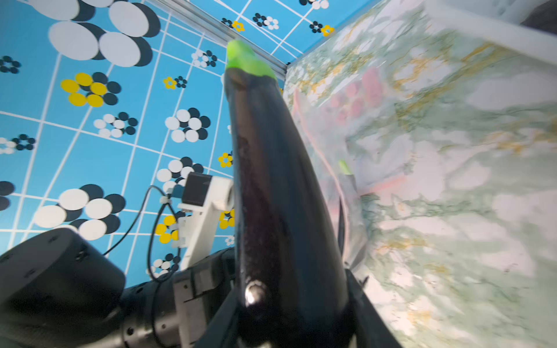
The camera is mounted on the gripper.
When the spot at <505, 162> and the spot at <252, 58> are compared by distance to the camera, the closer is the spot at <252, 58>.
When the spot at <454, 26> and the spot at <273, 56> are compared by distance to the camera, the closer is the spot at <454, 26>.
When the spot at <435, 108> and the spot at <249, 26> are compared by distance to the camera, the closer is the spot at <435, 108>.
